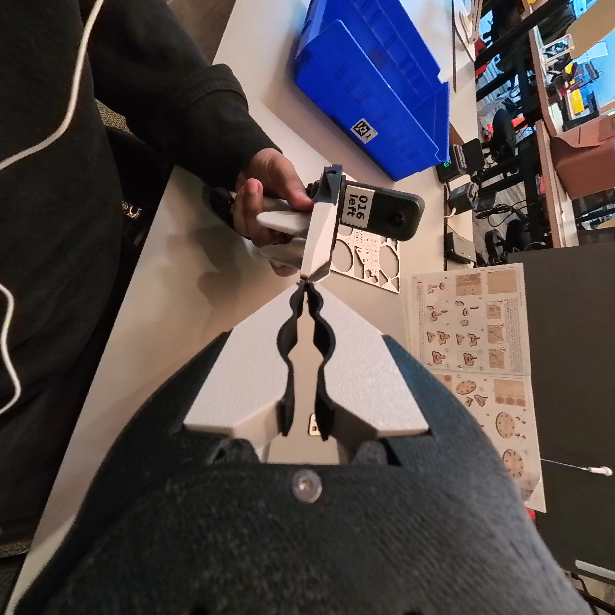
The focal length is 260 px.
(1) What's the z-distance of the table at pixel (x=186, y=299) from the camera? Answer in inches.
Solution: 10.2in
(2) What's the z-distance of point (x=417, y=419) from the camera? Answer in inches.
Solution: 2.6in
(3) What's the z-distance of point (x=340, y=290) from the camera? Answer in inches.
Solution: 15.5in
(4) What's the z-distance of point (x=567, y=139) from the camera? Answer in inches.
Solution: 66.8in
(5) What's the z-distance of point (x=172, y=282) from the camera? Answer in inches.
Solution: 10.0in
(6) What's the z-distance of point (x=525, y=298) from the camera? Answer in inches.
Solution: 15.7in
